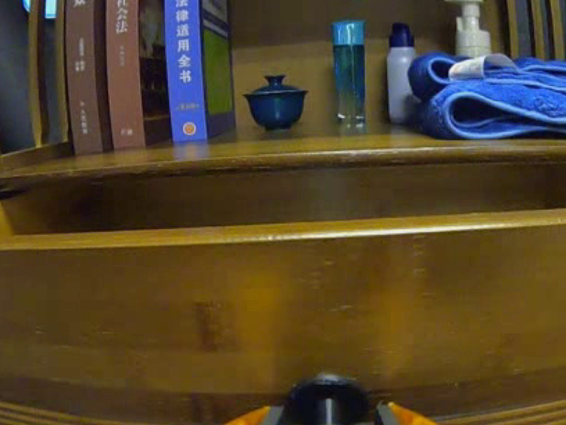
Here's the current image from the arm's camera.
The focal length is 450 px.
**Question:** For my depth test, please say which of the countertop at (325, 149) and the small blue lidded cup at (275, 104) is the farther object.
**Answer:** the small blue lidded cup

**Question:** For my depth test, please say which of the folded blue towel at (520, 100) and pixel (204, 264) is the farther object.
**Answer:** the folded blue towel at (520, 100)

**Question:** For my depth test, please say which of the pump bottle at (466, 25) and the wooden drawer at (325, 295) is the farther object.
**Answer:** the pump bottle

**Question:** For my depth test, please say which of pixel (452, 307) and pixel (443, 199) is the farther object.
**Answer:** pixel (443, 199)

